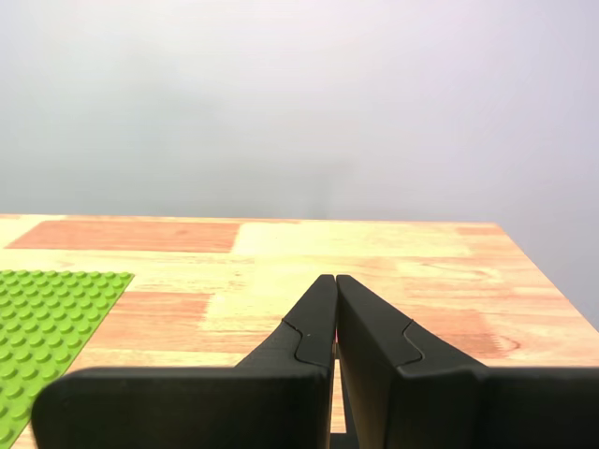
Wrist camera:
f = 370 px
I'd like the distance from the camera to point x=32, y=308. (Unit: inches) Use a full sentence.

From the lens, point x=32, y=308 is about 14.1 inches away.

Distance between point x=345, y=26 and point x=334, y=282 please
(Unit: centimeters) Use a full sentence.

From point x=345, y=26 to point x=334, y=282 it is 92.6 centimeters.

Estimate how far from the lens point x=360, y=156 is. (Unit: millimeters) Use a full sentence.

From where the picture was taken, point x=360, y=156 is about 1020 millimeters away.

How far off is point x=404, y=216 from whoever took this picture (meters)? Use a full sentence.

The estimated depth of point x=404, y=216 from the camera is 1.094 meters.

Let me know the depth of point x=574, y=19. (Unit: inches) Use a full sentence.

Measured from the camera, point x=574, y=19 is 33.7 inches away.

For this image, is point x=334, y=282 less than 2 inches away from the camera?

no

